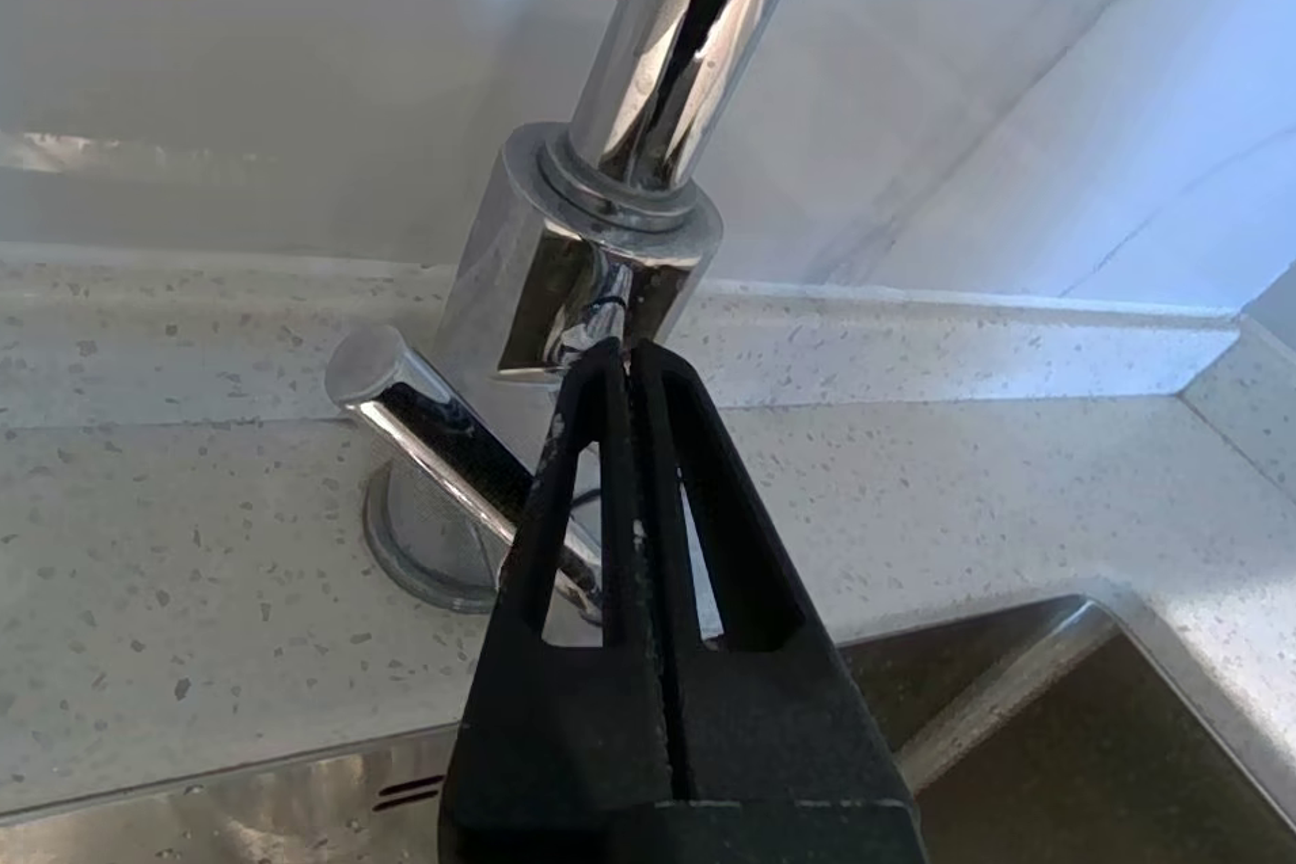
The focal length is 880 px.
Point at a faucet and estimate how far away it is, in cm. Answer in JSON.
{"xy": [595, 228], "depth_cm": 19.8}
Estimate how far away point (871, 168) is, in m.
0.33
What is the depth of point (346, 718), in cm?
22.2
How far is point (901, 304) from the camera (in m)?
0.38
